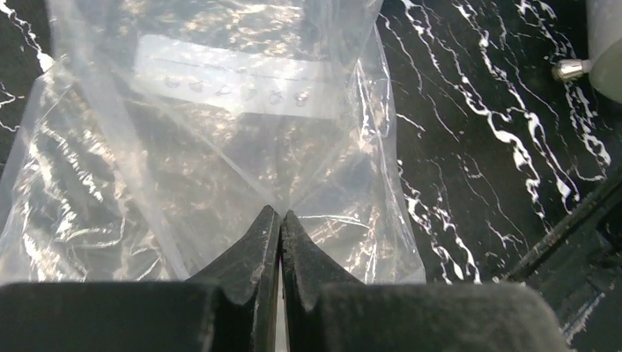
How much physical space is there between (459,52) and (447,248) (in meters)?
0.20

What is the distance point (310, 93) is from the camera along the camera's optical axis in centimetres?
32.5

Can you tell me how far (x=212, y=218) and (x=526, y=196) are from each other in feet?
1.02

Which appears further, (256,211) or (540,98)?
(540,98)

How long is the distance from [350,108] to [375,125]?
0.03m

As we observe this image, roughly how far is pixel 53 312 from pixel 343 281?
0.191ft

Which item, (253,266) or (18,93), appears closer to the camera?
(253,266)

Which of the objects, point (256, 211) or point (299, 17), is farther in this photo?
point (299, 17)

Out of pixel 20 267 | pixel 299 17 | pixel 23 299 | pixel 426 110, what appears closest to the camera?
pixel 23 299

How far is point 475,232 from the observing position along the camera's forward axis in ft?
1.19

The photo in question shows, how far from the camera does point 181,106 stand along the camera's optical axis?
0.935ft

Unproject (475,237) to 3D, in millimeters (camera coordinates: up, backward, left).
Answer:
(-56, -363, -151)

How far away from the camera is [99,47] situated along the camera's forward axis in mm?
272

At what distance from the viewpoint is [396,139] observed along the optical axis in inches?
13.81

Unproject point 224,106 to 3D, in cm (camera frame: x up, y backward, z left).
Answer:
(5.6, -29.7, 6.9)

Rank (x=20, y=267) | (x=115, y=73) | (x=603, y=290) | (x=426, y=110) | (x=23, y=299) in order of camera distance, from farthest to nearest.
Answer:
(x=603, y=290) → (x=426, y=110) → (x=115, y=73) → (x=20, y=267) → (x=23, y=299)

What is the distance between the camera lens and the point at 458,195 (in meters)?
0.36

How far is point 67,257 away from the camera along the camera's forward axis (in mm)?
242

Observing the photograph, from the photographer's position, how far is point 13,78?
248mm

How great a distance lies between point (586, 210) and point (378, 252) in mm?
256

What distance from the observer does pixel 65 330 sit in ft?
0.10

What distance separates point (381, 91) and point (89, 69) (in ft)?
0.79

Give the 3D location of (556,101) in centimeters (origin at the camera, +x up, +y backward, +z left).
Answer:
(8.3, -43.5, -27.0)
